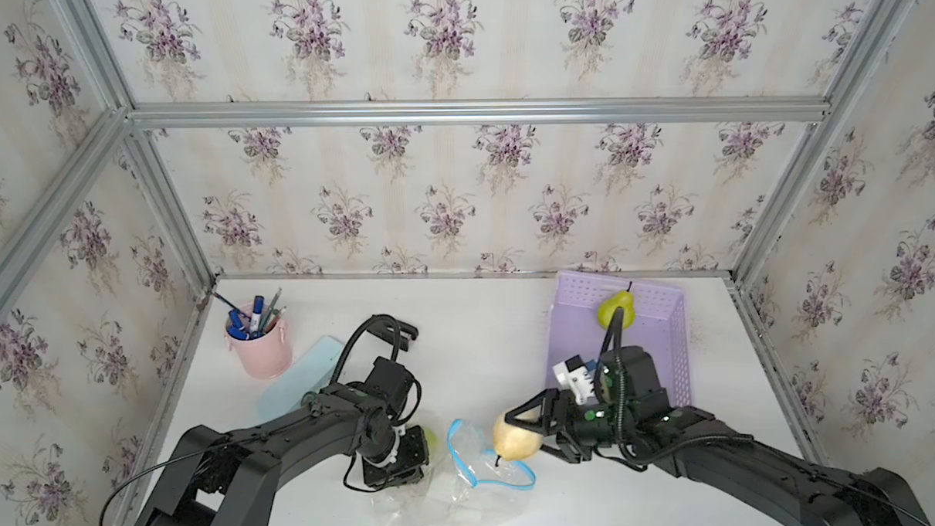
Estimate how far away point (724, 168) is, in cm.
109.2
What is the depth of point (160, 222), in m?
1.102
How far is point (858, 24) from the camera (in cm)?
88.3
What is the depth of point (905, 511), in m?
0.461
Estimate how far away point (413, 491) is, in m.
0.830
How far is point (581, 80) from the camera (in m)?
0.959
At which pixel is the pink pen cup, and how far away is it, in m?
(266, 354), 1.028 m
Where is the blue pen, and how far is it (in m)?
(259, 301), 1.017 m
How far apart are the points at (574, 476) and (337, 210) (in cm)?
69.5
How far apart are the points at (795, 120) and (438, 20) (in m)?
0.657
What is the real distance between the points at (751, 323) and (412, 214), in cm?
75.5
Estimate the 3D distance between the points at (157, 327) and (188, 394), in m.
0.153
